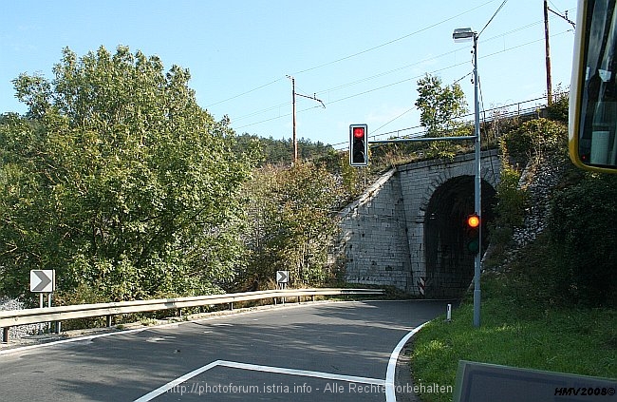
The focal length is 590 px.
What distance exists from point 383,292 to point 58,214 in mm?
20046

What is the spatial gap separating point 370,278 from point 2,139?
2165 cm

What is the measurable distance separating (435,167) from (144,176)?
22356 mm

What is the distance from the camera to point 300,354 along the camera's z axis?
11.6m

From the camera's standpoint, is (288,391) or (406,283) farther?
(406,283)

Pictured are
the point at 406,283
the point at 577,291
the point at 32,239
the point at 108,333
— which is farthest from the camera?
the point at 406,283

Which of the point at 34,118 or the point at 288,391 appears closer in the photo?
the point at 288,391

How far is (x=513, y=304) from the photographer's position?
17.7 m

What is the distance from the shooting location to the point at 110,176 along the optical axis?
1941 centimetres

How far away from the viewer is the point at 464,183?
3847 centimetres

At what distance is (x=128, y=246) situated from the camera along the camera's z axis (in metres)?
20.5

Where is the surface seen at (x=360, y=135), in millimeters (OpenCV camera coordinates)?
(1387, -1756, 15711)

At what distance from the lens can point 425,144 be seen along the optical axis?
42719 millimetres

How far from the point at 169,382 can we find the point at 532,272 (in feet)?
56.7

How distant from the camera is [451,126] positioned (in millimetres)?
37562

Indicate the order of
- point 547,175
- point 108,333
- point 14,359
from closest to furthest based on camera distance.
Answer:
1. point 14,359
2. point 108,333
3. point 547,175

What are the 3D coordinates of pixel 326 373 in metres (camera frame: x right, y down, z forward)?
(0.29, 2.86, 9.71)

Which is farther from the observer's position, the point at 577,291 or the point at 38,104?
the point at 38,104

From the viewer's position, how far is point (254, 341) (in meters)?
13.1

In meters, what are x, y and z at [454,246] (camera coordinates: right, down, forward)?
(10.00, 3.13, 40.22)

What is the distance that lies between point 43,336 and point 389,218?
27739 millimetres

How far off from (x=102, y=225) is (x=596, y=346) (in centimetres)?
1608

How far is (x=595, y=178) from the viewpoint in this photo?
17.6 metres
